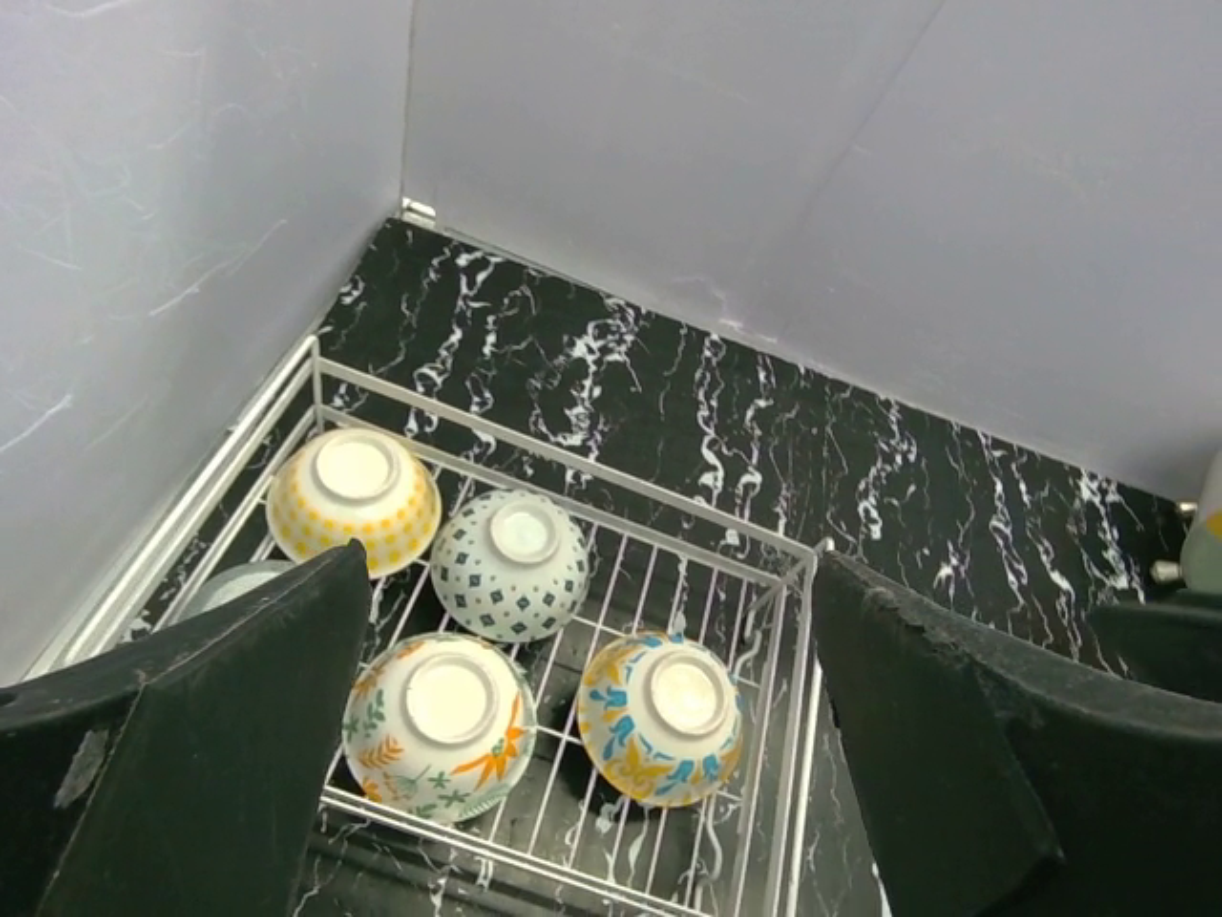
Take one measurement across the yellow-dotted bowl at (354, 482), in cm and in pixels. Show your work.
Physical span ~ 11.5 cm
Edges: (274, 482), (440, 518)
Span in the image = sqrt((440 - 274)**2 + (518 - 482)**2) = 170 px
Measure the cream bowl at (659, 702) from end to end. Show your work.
Physical span ~ 10.9 cm
Edges: (659, 633), (659, 805)
Span in the image = 805 - 633 = 172 px
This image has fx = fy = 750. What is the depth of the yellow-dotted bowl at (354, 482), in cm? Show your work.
Distance from the camera = focal length * physical span / span in the image = 750 * 11.5 / 170 = 50.7 cm
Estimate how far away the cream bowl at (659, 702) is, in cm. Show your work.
Distance from the camera = focal length * physical span / span in the image = 750 * 10.9 / 172 = 47.5 cm
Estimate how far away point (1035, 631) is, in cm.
71.9
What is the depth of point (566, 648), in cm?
58.1
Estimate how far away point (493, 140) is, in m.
0.74
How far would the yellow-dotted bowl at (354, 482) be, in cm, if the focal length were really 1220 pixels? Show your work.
Distance from the camera = focal length * physical span / span in the image = 1220 * 11.5 / 170 = 82.5 cm
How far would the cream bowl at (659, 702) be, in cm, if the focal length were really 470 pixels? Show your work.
Distance from the camera = focal length * physical span / span in the image = 470 * 10.9 / 172 = 29.8 cm
